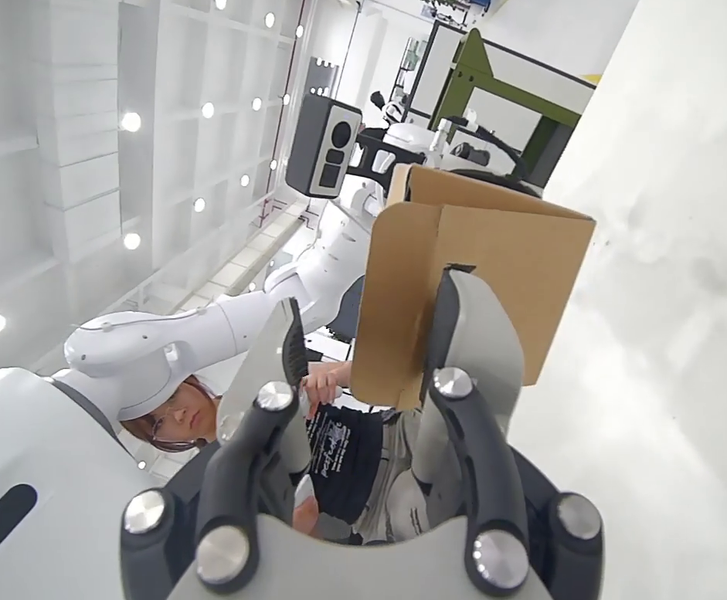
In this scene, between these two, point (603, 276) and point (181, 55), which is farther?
point (181, 55)

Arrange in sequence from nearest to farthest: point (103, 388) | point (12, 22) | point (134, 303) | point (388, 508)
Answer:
point (103, 388), point (388, 508), point (12, 22), point (134, 303)

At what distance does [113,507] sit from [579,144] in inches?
26.44

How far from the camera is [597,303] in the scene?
35.7cm

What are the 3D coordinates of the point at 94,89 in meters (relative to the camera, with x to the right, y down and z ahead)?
(-2.693, -2.093, 3.588)

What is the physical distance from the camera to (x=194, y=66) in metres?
4.478

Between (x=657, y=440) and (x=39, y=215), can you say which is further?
(x=39, y=215)

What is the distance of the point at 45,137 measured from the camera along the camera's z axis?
3.404m

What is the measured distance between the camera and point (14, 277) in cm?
345.5

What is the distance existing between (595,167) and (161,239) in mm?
5392

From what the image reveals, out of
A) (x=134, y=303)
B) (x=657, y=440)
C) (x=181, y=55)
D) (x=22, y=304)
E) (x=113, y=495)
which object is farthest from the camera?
(x=134, y=303)

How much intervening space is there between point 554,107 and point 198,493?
994 millimetres

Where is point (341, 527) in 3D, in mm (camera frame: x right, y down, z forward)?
(-60, 549, 885)

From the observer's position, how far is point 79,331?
47.7 cm

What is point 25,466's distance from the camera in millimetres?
299

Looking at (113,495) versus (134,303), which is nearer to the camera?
(113,495)

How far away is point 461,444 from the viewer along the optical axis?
3.01 inches

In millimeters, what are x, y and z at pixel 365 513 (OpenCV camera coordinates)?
(-5, 495, 851)

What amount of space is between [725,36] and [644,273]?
0.207 meters

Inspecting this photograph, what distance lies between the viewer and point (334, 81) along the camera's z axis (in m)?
6.064

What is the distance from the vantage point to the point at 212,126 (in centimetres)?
509.7

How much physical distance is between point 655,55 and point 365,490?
0.903 meters

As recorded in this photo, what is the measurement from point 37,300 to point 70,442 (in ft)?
14.989
